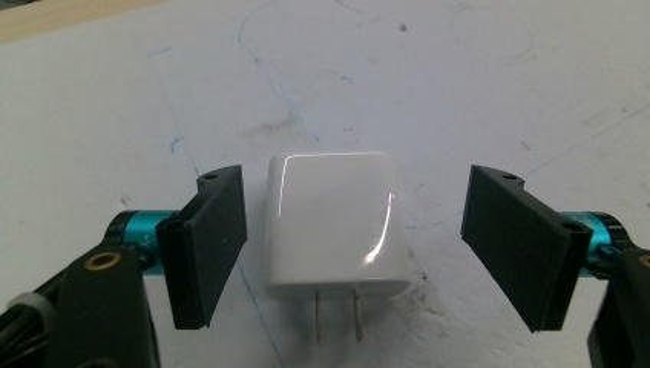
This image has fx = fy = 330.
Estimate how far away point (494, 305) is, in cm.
12.4
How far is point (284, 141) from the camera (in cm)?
15.9
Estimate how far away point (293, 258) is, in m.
0.110
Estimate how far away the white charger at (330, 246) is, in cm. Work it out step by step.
True size: about 4.6 cm
Opposite edges: (267, 247), (404, 245)
Size in the image = sqrt((404 - 267)^2 + (247 - 245)^2) = 137 px
Depth = focal length * true size / size in the image = 330 * 4.6 / 137 = 11.1 cm
